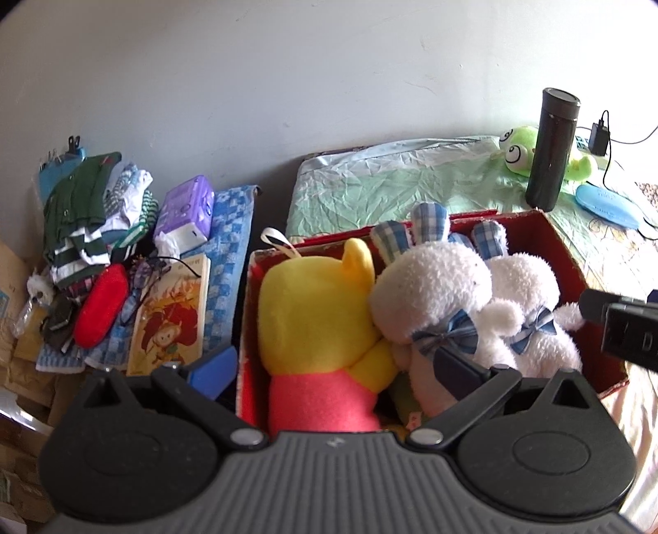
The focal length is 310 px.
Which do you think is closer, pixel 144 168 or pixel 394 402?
pixel 394 402

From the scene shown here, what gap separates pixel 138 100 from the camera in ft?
1.643

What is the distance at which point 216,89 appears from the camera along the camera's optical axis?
519mm

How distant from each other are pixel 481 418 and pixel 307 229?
44.5 centimetres

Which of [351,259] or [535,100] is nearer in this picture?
[351,259]

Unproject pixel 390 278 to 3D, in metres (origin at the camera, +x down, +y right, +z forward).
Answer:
(0.003, 0.031, 0.188)

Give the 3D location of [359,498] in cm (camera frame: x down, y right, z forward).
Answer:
(3.9, 0.4, 4.3)

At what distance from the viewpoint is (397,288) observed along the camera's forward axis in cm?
18.2

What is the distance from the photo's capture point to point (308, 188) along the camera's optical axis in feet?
1.833

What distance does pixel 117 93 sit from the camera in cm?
47.1

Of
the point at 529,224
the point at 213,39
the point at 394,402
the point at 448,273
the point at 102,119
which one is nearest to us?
the point at 448,273

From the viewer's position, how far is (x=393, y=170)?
21.70 inches

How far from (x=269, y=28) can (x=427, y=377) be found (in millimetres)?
610

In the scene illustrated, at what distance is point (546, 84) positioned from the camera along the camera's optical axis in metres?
0.476

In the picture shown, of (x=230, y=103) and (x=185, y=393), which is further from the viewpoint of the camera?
(x=230, y=103)

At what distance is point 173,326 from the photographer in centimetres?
40.9

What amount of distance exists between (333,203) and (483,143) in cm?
35.6

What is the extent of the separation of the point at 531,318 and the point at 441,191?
0.354 m

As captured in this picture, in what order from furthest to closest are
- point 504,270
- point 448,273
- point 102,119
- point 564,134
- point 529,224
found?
point 102,119, point 564,134, point 529,224, point 504,270, point 448,273

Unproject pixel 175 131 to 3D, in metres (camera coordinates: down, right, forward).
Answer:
(-0.329, -0.379, 0.582)

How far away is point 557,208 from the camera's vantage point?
43.4cm

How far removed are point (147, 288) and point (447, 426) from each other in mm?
544

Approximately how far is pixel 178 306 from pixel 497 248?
1.438ft
